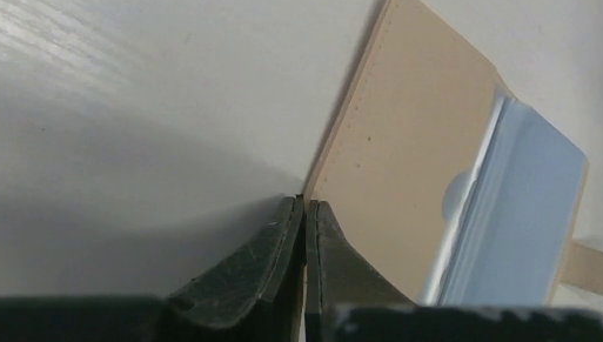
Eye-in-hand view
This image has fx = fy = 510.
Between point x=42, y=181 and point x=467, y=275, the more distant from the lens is point x=467, y=275.
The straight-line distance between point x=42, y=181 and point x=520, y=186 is 182 millimeters.
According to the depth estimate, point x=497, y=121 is 202 millimeters from the camera.
